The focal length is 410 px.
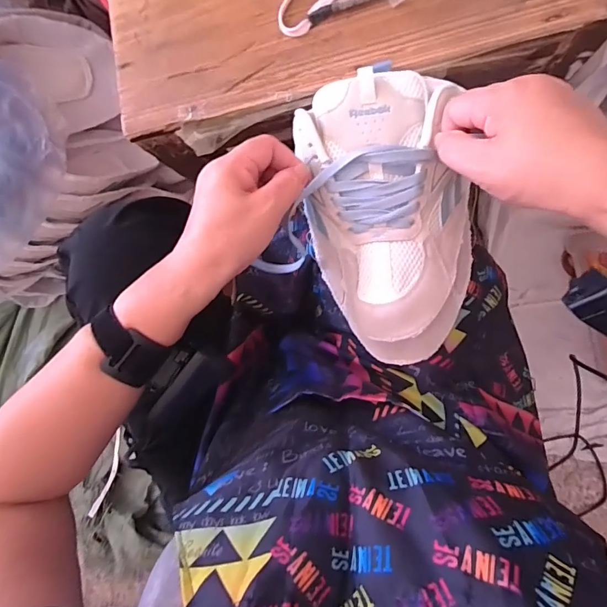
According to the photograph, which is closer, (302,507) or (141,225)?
(302,507)

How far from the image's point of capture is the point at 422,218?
13.03 inches

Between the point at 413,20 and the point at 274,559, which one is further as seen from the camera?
the point at 413,20

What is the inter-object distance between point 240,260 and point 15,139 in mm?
453

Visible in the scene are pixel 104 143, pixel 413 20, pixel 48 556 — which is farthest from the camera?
pixel 104 143

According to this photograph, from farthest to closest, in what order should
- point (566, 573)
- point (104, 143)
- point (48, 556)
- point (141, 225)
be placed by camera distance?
point (104, 143) > point (141, 225) > point (48, 556) > point (566, 573)

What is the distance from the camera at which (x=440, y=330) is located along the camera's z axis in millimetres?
355

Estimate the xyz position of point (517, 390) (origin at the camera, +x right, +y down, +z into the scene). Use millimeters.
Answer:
(207, 84, 400)

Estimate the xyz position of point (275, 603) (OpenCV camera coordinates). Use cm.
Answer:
(-1.4, 14.7, 20.3)

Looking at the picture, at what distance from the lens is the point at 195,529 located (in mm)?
244

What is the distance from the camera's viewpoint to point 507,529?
212mm

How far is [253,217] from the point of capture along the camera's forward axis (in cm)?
28.7

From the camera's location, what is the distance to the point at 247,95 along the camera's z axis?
0.366 meters

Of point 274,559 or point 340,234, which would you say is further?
point 340,234

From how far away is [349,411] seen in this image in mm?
354

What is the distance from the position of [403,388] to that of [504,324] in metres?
0.117

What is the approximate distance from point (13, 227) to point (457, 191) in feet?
1.884

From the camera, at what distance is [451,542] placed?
21.1 centimetres

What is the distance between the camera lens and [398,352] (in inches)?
13.85

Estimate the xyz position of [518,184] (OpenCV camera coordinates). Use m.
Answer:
(0.131, -0.072, 0.252)

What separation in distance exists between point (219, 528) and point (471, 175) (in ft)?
0.883

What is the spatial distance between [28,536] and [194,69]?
0.381 m

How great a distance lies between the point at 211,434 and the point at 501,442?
257 millimetres
